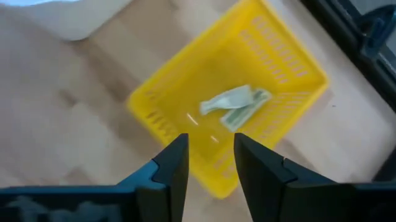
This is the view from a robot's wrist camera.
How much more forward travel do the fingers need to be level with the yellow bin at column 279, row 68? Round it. about 5 inches
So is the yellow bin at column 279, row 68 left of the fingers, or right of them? right
